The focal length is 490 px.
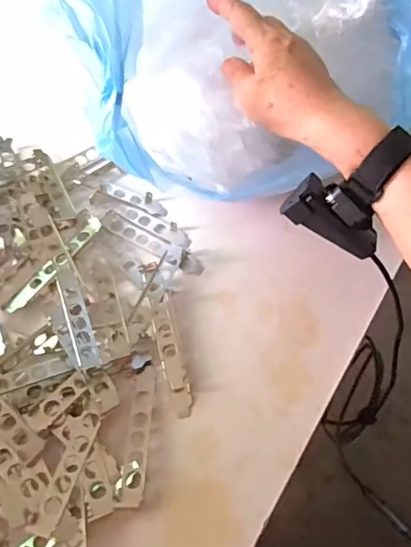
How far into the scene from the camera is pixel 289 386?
0.44m

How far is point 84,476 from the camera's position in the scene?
394 millimetres

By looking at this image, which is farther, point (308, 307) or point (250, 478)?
point (308, 307)

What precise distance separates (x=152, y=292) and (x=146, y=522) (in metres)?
0.19

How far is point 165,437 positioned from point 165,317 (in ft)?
0.34

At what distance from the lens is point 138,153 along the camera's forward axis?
0.40 meters

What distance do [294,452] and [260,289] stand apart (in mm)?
148

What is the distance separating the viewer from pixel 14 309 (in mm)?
466

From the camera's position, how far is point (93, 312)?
469 mm

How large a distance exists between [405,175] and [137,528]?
1.071ft

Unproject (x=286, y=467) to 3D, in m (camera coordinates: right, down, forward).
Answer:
(0.066, 0.157, 0.403)

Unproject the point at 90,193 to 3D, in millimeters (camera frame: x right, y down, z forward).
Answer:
(-124, -87, 530)

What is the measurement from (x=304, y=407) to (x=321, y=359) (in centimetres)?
4.6

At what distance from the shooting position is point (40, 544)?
1.246ft

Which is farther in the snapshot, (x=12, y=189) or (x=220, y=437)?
(x=12, y=189)

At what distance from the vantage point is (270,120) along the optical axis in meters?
0.38

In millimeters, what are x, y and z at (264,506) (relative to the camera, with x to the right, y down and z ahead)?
(47, 182, 391)

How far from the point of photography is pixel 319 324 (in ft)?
1.50

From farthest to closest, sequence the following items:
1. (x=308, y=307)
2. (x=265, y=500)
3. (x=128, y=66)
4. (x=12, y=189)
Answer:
(x=12, y=189), (x=308, y=307), (x=265, y=500), (x=128, y=66)

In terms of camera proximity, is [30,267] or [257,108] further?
[30,267]

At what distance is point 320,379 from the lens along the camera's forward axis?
17.19 inches

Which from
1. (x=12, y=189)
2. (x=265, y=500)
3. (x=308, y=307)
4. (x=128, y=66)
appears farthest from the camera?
(x=12, y=189)

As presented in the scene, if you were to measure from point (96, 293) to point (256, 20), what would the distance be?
0.28 meters
